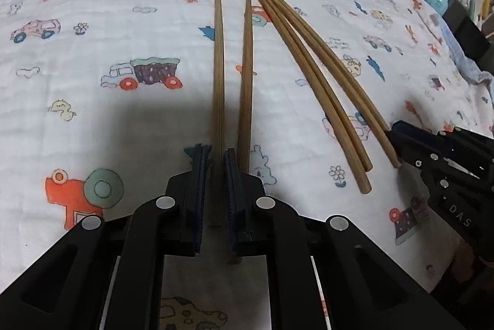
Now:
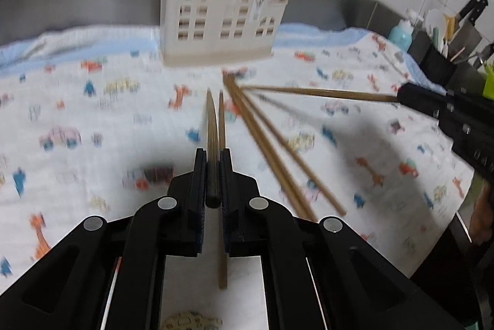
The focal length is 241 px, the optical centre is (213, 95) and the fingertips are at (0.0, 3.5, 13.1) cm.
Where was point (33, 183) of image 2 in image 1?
out of view
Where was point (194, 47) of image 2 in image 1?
out of view
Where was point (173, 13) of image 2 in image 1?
out of view
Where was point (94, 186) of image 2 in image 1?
[62, 84]
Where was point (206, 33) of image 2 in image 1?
out of view
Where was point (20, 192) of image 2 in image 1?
out of view
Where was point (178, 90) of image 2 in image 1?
out of view
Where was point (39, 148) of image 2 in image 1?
[8, 42]
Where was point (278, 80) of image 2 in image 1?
[314, 0]
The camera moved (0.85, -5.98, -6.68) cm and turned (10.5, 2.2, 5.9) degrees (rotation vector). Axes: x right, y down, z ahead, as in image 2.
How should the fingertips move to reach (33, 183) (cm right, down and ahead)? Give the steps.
Match in image 1: out of view, so can't triangulate
Depth by eye ~ 18.2 cm
Right of the camera ~ -18.3 cm
Down from the camera ~ 9.0 cm
From the fingertips = (right, down, depth) - fingertips = (-18.3, 9.0, 18.2) - (0.0, 3.5, 13.1) = (-18.3, 5.5, 5.1) cm
If I closed now, would that point be between the fingertips? no
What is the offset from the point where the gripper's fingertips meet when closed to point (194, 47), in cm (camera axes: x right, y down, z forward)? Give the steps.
Match in image 1: out of view, so can't triangulate
Depth by eye ~ 34.1 cm
Right of the camera = (x - centre x) * depth / focal length = (194 - 213) * 34.1 / 241 = -2.7 cm
Down from the camera = (y - centre y) * depth / focal length = (47 - 95) * 34.1 / 241 = -6.8 cm
From the fingertips = (right, down, depth) - fingertips = (-2.7, -6.8, 34.1) - (0.0, 3.5, 13.1) = (-2.7, -10.3, 21.0) cm
If I closed now, would that point be between the fingertips? no
